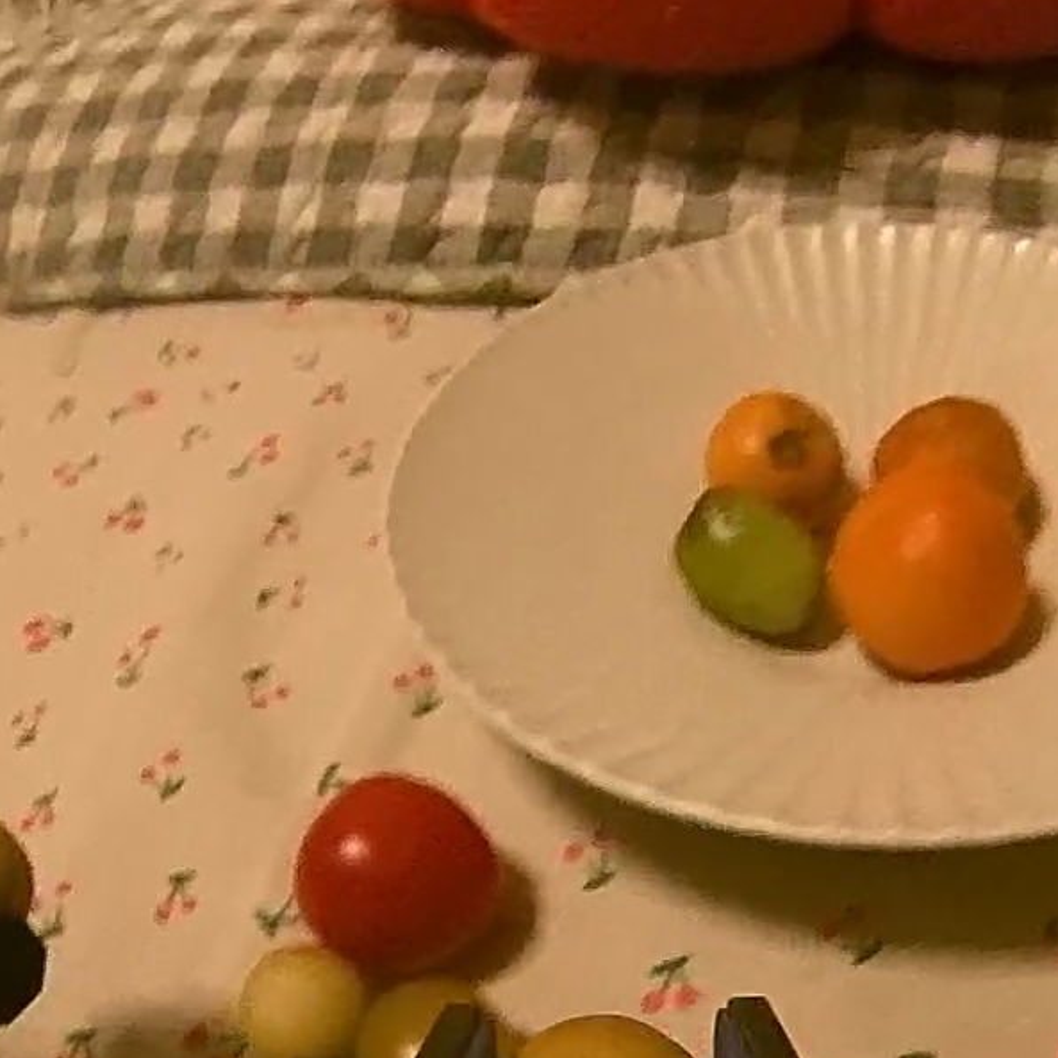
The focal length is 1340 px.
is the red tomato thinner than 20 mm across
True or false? false
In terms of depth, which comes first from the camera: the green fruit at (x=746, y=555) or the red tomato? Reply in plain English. That's the red tomato.
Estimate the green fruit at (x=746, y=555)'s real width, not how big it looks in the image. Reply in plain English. Somewhere near 34 mm.
